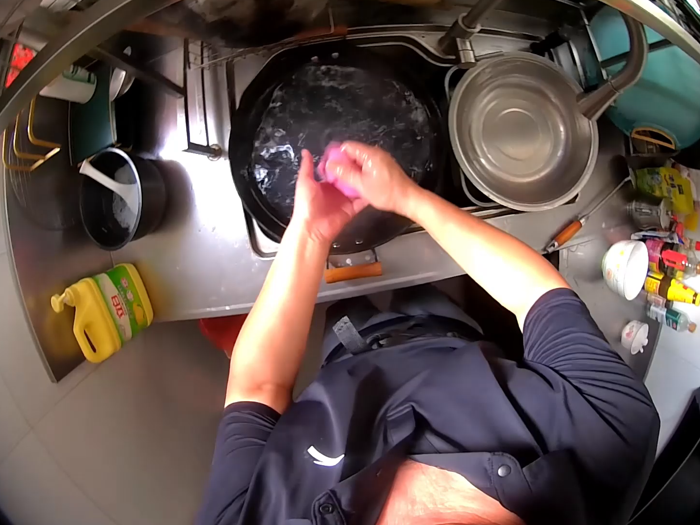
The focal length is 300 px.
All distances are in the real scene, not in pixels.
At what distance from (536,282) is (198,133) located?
1.893 ft

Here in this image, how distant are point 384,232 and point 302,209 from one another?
0.552 feet

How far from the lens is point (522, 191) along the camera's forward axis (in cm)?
53.9

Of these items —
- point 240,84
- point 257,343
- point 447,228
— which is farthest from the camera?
point 240,84

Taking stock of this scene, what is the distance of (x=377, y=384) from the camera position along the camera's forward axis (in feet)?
1.02

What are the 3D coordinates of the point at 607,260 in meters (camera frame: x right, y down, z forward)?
(0.638, 0.014, 0.531)

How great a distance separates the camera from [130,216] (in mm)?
485

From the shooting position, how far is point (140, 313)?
1.614 ft

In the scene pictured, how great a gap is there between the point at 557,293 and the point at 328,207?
0.34m

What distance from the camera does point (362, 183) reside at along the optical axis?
0.38 m

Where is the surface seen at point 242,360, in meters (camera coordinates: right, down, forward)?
(-0.137, 0.127, 0.350)

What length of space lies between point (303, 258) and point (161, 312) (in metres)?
0.40

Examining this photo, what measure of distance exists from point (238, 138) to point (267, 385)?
1.375 ft

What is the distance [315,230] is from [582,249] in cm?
65.6

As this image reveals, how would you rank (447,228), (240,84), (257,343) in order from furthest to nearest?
(240,84)
(447,228)
(257,343)

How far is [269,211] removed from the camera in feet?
1.73

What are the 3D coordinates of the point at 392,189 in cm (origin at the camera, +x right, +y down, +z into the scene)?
(5.6, -9.6, 37.9)

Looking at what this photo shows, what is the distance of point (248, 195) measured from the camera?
50.7 centimetres

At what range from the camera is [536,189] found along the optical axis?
1.747 feet

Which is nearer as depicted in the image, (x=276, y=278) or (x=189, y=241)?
(x=276, y=278)

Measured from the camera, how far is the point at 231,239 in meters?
0.53

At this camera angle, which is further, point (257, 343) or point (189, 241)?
point (189, 241)
